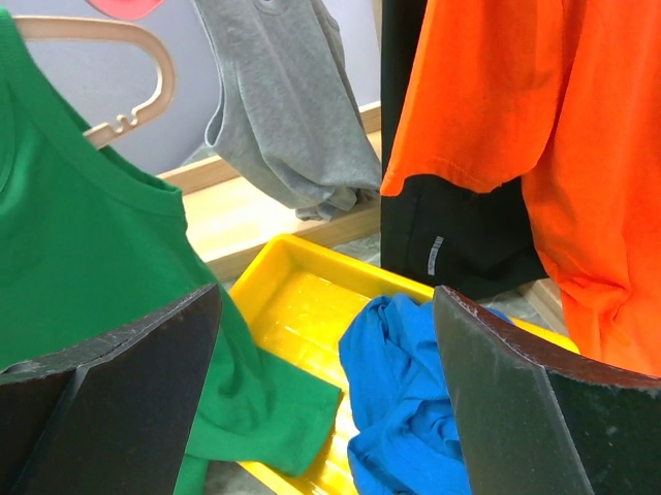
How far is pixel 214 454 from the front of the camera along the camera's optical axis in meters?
0.38

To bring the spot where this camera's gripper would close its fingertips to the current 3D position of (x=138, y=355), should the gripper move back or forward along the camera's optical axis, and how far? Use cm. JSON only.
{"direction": "back", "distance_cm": 5.8}

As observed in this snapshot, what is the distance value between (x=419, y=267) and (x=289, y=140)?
196 millimetres

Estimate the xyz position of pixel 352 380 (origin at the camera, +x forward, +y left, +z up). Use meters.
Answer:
(0.446, -0.016, -0.148)

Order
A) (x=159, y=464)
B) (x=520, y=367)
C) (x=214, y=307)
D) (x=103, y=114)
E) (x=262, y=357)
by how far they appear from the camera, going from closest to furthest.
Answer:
(x=520, y=367), (x=159, y=464), (x=214, y=307), (x=262, y=357), (x=103, y=114)

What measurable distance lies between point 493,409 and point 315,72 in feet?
1.35

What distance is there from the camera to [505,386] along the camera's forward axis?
0.279 ft

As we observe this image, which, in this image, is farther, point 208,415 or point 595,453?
point 208,415

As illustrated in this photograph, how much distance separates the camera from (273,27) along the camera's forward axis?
1.264ft

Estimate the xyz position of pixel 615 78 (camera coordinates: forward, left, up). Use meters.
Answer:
(0.280, -0.193, 0.116)

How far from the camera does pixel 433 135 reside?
0.30 metres

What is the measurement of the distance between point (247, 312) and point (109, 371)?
450 mm

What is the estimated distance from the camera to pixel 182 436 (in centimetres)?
11.7

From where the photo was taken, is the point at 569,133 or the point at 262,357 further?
the point at 262,357

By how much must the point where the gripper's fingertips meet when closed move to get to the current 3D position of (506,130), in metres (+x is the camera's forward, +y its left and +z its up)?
(0.163, -0.135, 0.108)

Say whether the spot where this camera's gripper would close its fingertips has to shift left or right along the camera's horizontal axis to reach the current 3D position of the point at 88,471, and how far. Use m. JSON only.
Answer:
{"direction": "left", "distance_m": 0.041}

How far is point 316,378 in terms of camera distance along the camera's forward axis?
0.46 meters

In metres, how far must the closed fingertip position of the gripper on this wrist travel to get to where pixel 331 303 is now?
0.38

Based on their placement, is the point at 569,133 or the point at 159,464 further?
the point at 569,133

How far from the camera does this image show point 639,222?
38.5 centimetres

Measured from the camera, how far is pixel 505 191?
39.0 centimetres

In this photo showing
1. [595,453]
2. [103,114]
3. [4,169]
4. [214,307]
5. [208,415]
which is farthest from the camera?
[103,114]

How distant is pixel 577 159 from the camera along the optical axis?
12.44 inches

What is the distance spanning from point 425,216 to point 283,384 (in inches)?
9.66

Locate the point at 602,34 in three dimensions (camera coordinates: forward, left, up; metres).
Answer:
(0.259, -0.171, 0.136)

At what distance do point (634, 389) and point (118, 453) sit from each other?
0.09 m

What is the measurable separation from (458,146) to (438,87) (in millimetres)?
71
